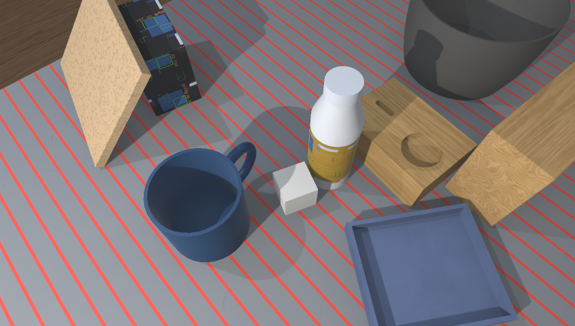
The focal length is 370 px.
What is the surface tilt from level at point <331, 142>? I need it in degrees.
90
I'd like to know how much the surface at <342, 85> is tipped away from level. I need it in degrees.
0
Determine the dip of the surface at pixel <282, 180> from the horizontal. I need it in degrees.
0
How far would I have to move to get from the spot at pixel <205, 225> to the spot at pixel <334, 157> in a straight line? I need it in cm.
15
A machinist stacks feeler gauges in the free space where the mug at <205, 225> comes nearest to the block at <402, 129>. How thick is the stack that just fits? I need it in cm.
10
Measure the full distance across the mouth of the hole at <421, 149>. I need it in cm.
4
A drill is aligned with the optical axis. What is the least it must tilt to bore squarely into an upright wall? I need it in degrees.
60
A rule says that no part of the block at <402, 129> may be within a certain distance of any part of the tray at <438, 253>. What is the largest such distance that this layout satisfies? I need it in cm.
1
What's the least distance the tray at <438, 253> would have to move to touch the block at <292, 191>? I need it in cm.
4
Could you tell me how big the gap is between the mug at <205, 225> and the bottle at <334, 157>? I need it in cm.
5
